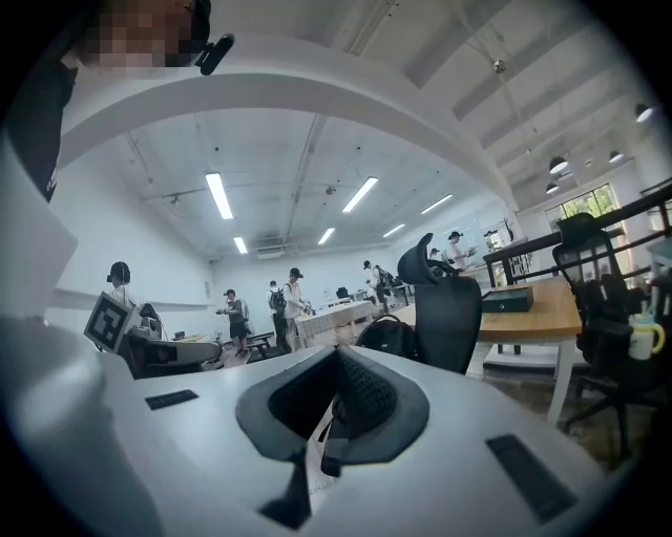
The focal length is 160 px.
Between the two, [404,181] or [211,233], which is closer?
[211,233]

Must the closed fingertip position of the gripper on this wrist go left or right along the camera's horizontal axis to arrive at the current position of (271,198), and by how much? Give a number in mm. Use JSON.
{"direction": "left", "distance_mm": 1580}

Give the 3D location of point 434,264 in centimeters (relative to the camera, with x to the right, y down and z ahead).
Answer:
(36.7, -0.2, 55.1)

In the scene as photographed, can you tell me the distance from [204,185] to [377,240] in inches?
266.27

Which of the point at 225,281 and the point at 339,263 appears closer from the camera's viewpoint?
the point at 225,281

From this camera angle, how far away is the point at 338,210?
5301 millimetres

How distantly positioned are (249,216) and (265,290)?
285.0 cm

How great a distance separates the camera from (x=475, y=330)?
1.131 feet

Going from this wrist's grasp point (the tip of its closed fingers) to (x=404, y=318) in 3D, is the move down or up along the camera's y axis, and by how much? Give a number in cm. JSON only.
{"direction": "down", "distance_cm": 34.2}

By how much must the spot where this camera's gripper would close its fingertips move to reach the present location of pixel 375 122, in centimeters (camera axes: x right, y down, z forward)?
(29.2, -112.9, 83.1)

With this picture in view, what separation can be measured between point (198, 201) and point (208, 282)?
10.580ft

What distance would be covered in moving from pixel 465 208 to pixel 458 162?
4.76m

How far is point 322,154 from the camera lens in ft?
9.42

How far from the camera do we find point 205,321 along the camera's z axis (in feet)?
12.57

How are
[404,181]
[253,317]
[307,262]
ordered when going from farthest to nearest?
[307,262] > [253,317] > [404,181]

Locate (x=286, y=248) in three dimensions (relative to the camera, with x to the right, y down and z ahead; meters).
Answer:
(-1.935, -0.658, 5.842)

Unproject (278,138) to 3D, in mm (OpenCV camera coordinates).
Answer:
(-933, -2020, 2062)

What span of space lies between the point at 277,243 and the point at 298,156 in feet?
11.90

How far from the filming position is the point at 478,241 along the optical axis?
4497 millimetres

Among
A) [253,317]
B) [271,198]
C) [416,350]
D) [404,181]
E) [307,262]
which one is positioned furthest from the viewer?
[307,262]

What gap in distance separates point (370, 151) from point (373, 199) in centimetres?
220.3

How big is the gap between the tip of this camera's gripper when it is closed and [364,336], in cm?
77.5

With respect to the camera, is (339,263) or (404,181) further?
(339,263)

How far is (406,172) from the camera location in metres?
4.07

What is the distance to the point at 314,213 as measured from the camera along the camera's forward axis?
5.07 metres

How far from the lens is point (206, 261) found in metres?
4.71

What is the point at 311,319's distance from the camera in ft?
7.32
